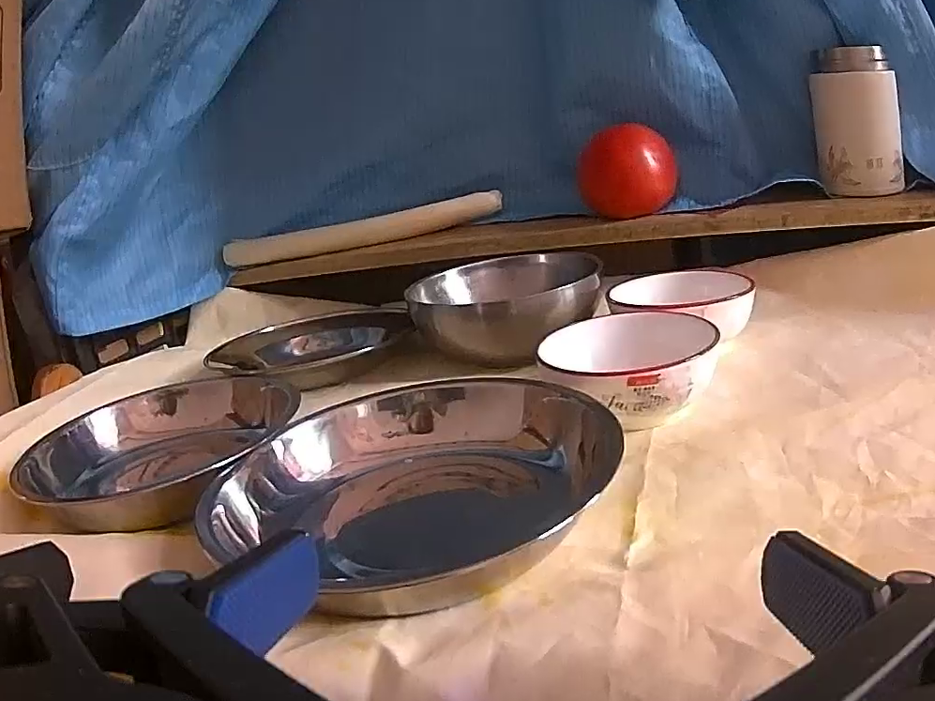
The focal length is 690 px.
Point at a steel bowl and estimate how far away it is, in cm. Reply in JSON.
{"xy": [429, 494], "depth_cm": 26.9}
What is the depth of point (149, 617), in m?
0.07
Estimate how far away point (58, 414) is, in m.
0.37
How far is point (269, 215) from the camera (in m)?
0.56
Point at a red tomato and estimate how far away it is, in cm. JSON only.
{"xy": [626, 167], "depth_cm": 45.8}
